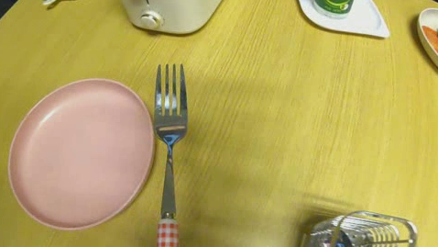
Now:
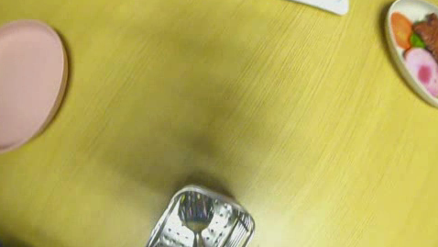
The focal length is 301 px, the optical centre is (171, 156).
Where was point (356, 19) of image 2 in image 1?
[397, 39]
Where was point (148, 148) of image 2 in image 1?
[265, 196]
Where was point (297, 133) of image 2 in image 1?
[394, 152]
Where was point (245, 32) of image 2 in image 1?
[316, 68]
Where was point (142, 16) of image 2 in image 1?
[214, 66]
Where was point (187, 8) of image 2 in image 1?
[255, 53]
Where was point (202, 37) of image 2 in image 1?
[281, 78]
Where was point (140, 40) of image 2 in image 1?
[221, 89]
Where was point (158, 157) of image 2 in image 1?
[277, 203]
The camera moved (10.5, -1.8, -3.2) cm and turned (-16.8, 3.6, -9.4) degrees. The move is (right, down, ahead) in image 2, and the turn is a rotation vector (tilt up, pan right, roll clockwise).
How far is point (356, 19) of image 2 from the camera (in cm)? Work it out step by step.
Match in image 1: (397, 39)
Lens distortion: too large to triangulate
Depth by eye ≈ 32.1 cm
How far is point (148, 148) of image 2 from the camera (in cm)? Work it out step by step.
Match in image 1: (265, 196)
Lens distortion: too large to triangulate
Depth by eye ≈ 34.8 cm
